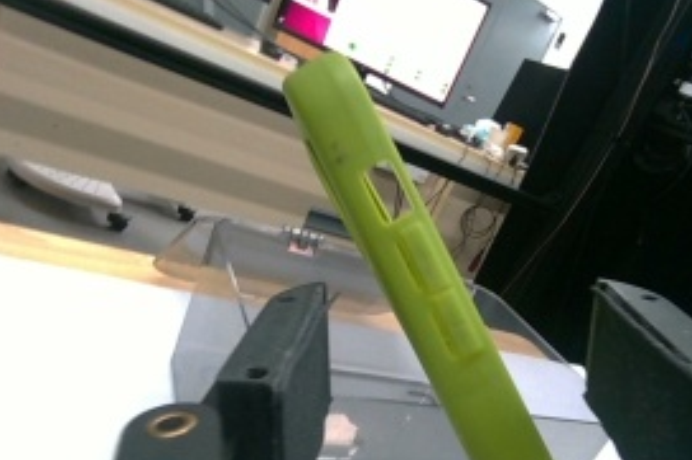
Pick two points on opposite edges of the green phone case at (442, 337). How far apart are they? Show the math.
Physical span ≈ 1.4 cm
Endpoints: (418, 350), (480, 319)
Apparent span = √((480 − 418)² + (350 − 319)²) = 69 px
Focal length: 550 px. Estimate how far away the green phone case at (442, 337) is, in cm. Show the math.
Depth = focal length × physical span / apparent span = 550 × 1.4 / 69 = 11.2 cm
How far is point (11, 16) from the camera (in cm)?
110.1
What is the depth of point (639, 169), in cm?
147.8
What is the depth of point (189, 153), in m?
1.373
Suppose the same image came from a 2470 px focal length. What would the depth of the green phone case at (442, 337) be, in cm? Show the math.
Depth = focal length × physical span / apparent span = 2470 × 1.4 / 69 = 50.1 cm
